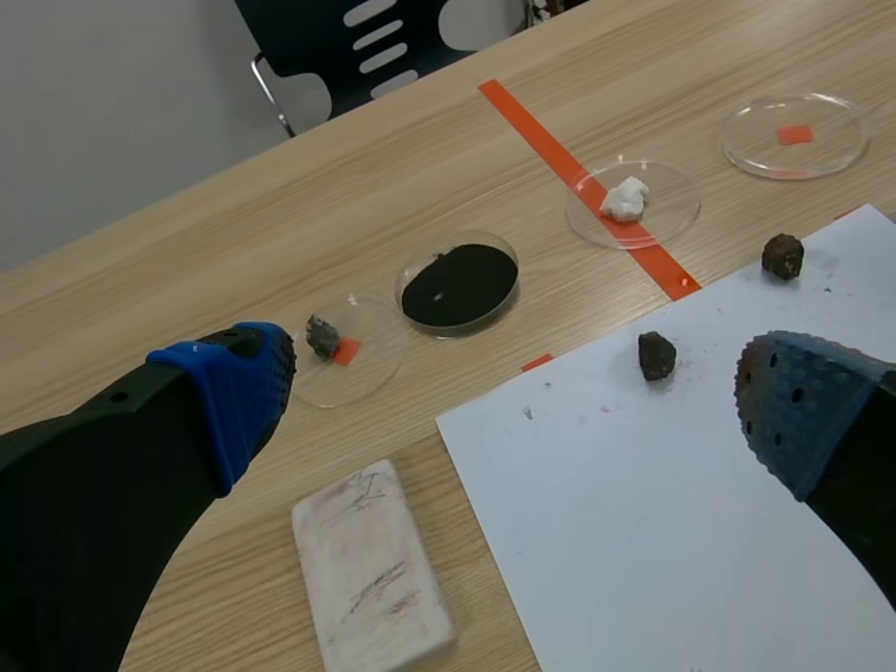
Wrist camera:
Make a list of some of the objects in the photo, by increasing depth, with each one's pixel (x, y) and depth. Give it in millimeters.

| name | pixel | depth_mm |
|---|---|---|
| white paper sheet | [626, 514] | 273 |
| dark brown rock | [657, 356] | 301 |
| dark brown rock | [783, 255] | 317 |
| dark brown rock | [324, 338] | 375 |
| white crumpled tissue | [625, 202] | 380 |
| clear petri dish | [674, 205] | 385 |
| dish of black powder | [464, 284] | 389 |
| clear petri dish | [465, 283] | 389 |
| clear petri dish | [371, 326] | 390 |
| clear petri dish | [804, 135] | 392 |
| black chair | [322, 38] | 1038 |

